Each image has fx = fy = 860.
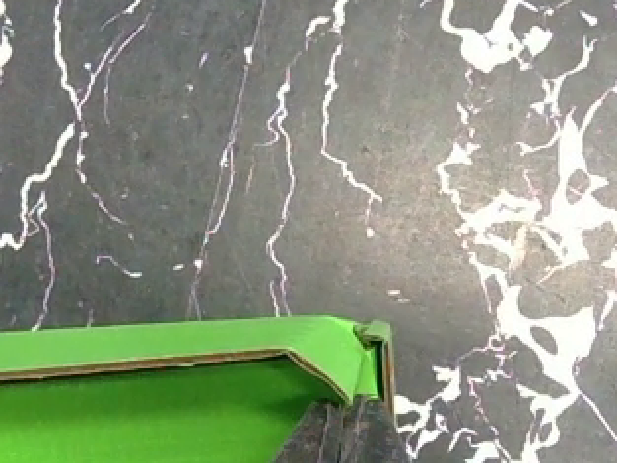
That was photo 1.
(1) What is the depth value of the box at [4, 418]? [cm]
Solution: 15.8 centimeters
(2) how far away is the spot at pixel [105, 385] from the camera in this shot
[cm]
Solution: 15.5 centimeters
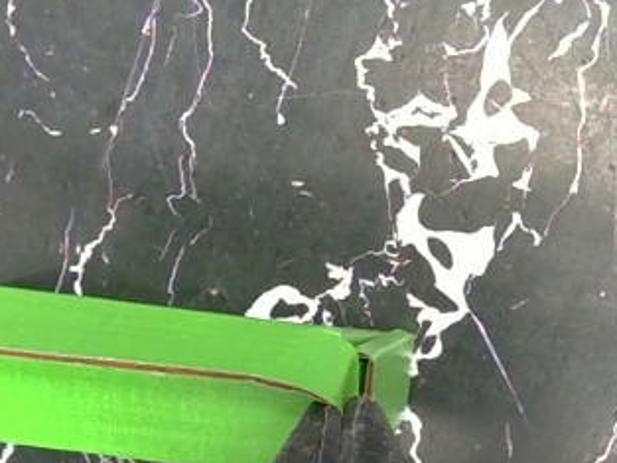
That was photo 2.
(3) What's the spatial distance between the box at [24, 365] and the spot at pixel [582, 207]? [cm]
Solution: 14.0 centimeters
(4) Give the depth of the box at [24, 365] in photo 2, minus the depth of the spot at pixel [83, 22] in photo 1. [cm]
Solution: -8.3 centimeters
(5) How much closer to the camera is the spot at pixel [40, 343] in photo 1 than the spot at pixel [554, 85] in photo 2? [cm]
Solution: 6.2 centimeters
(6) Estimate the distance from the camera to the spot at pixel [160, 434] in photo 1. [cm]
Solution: 15.6 centimeters
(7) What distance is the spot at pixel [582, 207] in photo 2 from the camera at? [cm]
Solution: 22.0 centimeters
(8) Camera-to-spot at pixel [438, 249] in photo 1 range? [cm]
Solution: 23.3 centimeters
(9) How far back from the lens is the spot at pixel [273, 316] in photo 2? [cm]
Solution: 24.0 centimeters
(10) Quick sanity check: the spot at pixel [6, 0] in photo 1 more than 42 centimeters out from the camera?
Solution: no
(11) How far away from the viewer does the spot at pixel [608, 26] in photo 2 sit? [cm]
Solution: 21.6 centimeters
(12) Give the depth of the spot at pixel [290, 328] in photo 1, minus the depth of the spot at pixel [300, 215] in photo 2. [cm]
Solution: -8.5 centimeters
